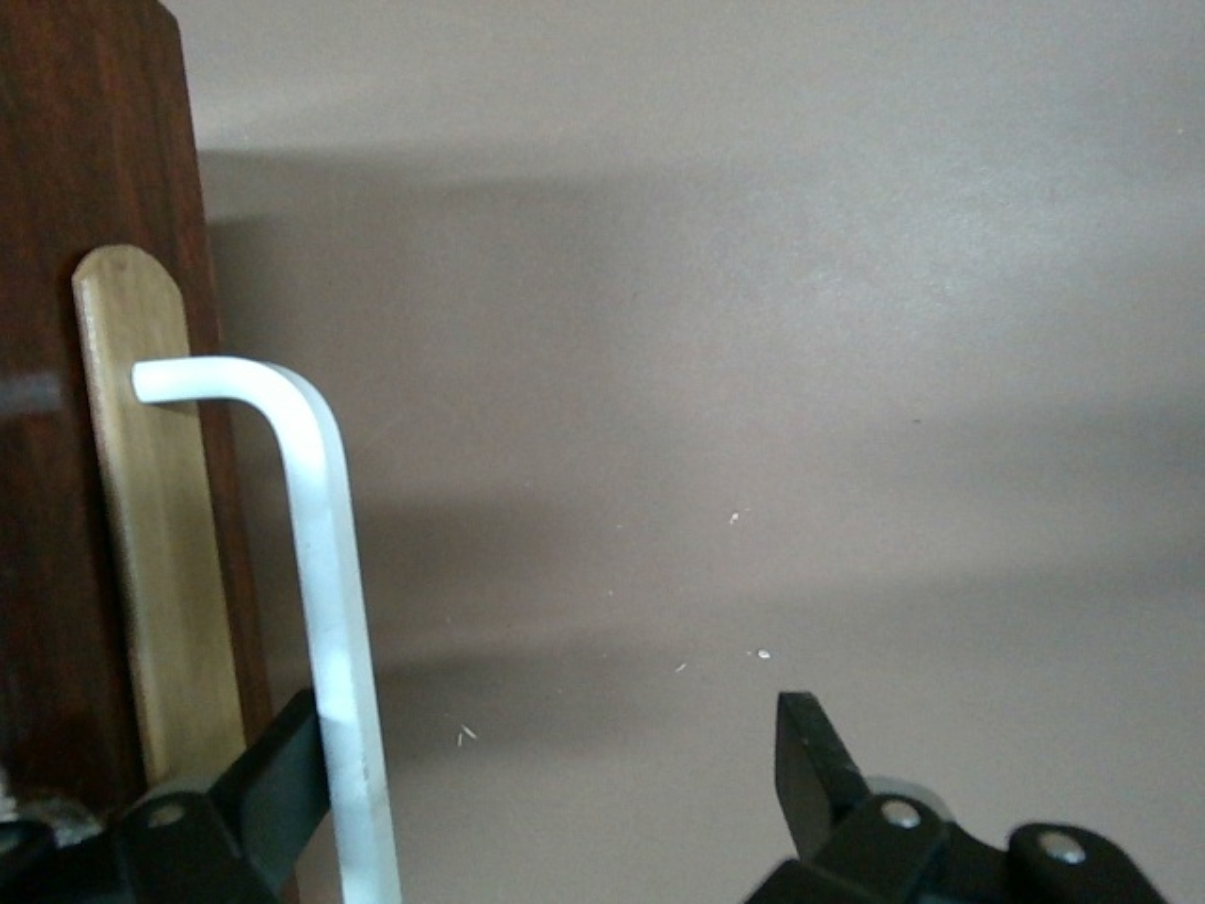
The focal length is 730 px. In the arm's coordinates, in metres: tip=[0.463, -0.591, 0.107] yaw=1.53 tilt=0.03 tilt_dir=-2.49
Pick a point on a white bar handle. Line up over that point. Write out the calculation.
White bar handle: pixel (287, 400)
Going straight down, the gripper lands at: (589, 599)
Error right in the picture ~ -0.045 m
Error up in the picture ~ 0.076 m
Picture right, in the arm's axes = (cos(yaw), sin(yaw)) = (cos(1.53), sin(1.53)) = (0.041, 0.999)
Picture up, in the arm's axes = (-sin(yaw), cos(yaw)) = (-0.999, 0.041)
Move = error right * picture right + error up * picture up = -0.045 * (0.041, 0.999) + 0.076 * (-0.999, 0.041) = (-0.078, -0.042) m
Target = tip + move = (0.463, -0.591) + (-0.078, -0.042) = (0.385, -0.633) m
Length of the move = sqrt((-0.078)**2 + (-0.042)**2) = 0.089 m
Lined up already (within 0.02 m)? 0.089 >= 0.02, so no
